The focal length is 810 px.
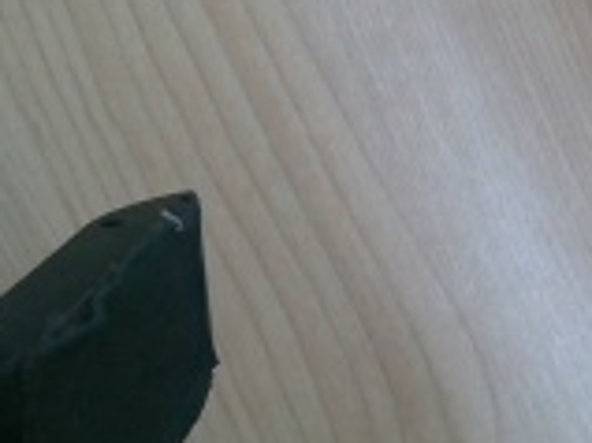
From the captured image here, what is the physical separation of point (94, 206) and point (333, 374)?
0.254 ft

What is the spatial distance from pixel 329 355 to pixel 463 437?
0.140 feet

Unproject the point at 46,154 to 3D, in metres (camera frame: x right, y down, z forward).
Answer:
(-0.064, -0.018, 0.233)

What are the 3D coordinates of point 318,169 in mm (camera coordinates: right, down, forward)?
(7, -15, 230)

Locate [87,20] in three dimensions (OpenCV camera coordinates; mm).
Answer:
(-56, -56, 238)

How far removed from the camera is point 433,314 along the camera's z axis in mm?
223

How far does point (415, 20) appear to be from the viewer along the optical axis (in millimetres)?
235

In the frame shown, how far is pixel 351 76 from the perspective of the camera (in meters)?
0.233

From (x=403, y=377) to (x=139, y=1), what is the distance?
0.420 feet

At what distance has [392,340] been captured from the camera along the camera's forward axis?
22.2 centimetres

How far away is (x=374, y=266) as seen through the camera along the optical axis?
0.739 feet

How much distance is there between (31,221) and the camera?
231 mm

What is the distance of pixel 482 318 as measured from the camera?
8.75 inches

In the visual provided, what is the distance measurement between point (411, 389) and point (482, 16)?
0.362 feet

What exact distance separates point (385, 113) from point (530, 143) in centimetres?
4.3

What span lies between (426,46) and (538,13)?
36 millimetres

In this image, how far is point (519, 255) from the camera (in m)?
0.224

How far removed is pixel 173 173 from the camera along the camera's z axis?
23.1 centimetres
